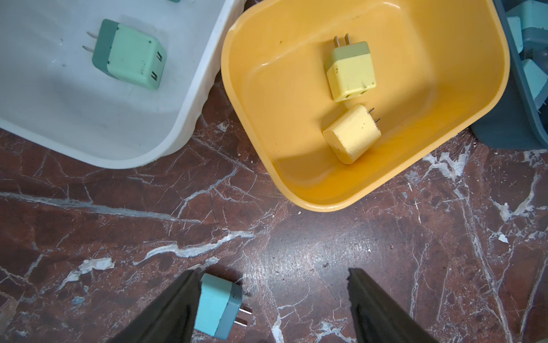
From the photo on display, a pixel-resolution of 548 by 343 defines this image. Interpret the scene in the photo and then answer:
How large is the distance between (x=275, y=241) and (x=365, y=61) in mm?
202

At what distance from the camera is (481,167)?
0.823 feet

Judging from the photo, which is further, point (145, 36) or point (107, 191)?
point (107, 191)

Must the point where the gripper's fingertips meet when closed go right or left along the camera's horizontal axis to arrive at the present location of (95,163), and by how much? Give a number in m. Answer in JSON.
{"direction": "left", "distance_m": 0.123}

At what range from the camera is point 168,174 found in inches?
7.91

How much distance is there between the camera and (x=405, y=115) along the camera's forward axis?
0.230m

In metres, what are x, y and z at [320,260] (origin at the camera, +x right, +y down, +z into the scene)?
(0.055, 0.099, 0.225)

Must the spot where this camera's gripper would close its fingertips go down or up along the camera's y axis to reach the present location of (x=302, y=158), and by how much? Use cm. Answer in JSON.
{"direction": "up", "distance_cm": 6.3}

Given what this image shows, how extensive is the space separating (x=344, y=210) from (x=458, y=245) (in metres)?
0.165

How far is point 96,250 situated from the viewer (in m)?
0.194

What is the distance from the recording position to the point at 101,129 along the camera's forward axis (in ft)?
0.611

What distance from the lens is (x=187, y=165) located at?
20.3cm

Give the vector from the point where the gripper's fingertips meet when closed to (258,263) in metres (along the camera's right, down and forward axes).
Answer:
(-0.017, 0.047, 0.120)

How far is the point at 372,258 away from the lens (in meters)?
0.233

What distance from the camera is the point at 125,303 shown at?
198mm

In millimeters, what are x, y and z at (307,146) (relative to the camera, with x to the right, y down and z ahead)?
(39, -25, 216)

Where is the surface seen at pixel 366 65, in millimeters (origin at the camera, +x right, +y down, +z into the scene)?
(95, -100, 195)

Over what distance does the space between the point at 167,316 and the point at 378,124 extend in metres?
0.246

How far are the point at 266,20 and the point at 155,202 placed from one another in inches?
7.56

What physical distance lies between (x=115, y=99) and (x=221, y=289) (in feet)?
0.674

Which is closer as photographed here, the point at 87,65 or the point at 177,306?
the point at 177,306

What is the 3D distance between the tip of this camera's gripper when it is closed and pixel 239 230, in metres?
0.123

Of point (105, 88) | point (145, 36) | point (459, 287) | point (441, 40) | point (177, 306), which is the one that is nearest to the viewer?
point (177, 306)

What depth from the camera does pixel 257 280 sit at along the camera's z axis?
0.708 feet

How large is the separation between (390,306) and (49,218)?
0.287m

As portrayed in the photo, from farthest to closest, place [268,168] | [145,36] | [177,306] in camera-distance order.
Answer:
[145,36] > [268,168] > [177,306]
